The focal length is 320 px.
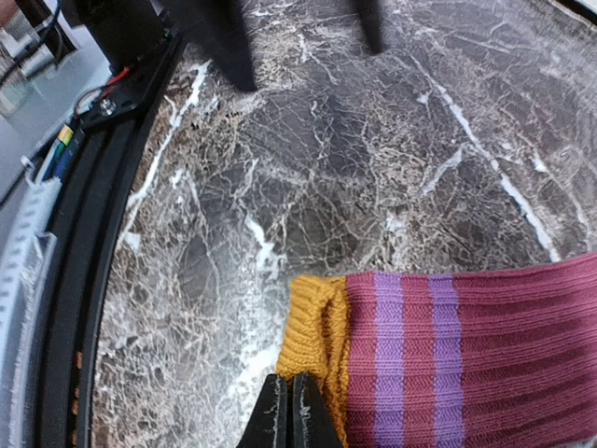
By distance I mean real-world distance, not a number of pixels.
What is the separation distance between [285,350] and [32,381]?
0.15 metres

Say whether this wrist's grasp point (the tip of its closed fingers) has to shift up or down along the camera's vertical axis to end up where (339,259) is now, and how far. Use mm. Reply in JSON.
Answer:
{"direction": "up", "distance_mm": 39}

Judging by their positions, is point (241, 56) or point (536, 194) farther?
point (536, 194)

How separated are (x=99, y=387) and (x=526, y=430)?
17.1 cm

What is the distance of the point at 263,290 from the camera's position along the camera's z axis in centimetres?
12.2

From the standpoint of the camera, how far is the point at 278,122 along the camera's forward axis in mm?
170

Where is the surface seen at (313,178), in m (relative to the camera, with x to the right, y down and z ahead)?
(0.011, -0.021, 0.144)

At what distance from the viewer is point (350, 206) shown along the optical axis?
0.13 m

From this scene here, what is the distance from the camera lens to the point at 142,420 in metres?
0.10

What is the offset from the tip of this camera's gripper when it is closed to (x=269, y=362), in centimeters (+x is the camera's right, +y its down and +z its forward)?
(-0.8, -0.3, 1.4)

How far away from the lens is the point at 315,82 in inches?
7.15

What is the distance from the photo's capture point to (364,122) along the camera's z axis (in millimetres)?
155

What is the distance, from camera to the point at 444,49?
176 millimetres

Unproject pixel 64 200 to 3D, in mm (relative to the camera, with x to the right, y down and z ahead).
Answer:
(-159, -17, 187)

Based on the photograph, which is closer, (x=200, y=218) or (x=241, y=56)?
(x=241, y=56)

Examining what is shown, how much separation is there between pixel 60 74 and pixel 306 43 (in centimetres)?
40.2

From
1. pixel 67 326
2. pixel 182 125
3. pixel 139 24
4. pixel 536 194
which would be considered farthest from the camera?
pixel 139 24

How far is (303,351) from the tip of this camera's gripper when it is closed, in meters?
0.01

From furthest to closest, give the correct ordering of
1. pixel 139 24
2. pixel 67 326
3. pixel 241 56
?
pixel 139 24, pixel 67 326, pixel 241 56

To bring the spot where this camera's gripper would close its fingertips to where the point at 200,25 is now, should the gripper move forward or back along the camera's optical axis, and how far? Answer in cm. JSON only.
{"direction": "back", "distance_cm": 1.9}

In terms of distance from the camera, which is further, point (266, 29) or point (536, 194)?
point (266, 29)

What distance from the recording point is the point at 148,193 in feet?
0.55

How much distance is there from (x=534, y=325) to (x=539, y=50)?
0.20 m

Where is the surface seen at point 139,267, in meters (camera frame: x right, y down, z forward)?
(-0.073, 0.021, 0.142)

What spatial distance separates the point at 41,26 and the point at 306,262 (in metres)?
0.56

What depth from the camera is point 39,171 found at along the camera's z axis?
0.22m

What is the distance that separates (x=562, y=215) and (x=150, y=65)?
0.31 meters
